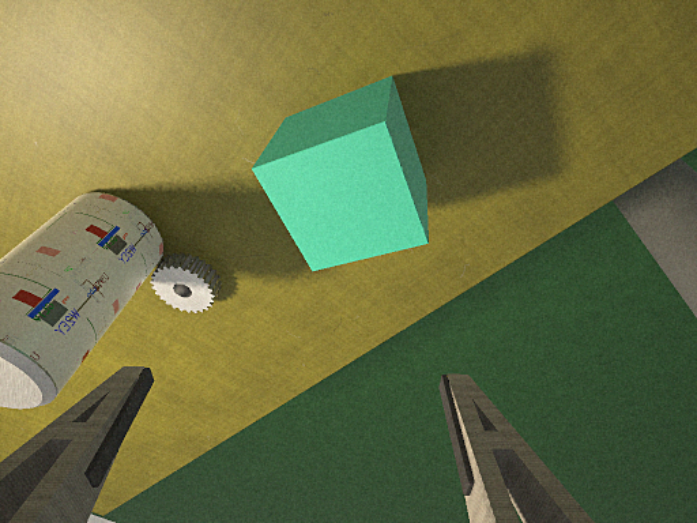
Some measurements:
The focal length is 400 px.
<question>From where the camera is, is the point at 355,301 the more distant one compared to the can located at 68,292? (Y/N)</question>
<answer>Y</answer>
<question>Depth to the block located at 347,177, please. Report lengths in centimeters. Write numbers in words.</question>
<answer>seventeen centimetres</answer>
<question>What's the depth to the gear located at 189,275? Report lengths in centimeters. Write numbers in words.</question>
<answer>twenty-nine centimetres</answer>
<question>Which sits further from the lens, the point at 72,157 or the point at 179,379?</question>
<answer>the point at 179,379</answer>
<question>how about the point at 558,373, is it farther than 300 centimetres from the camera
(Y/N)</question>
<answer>N</answer>
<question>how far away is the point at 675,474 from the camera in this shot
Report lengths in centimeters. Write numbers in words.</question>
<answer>one hundred ninety-seven centimetres</answer>
